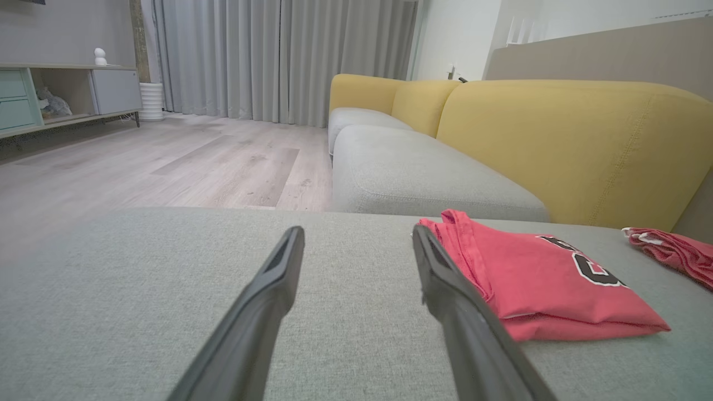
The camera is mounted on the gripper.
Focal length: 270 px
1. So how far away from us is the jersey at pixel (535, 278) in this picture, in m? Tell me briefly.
Roughly 0.25 m from the viewpoint.
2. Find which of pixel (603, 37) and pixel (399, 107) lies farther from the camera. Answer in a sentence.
That's pixel (399, 107).
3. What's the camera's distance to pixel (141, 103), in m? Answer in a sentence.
The camera is 2.31 m from pixel (141, 103).
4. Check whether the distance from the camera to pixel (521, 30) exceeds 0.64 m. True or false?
True.
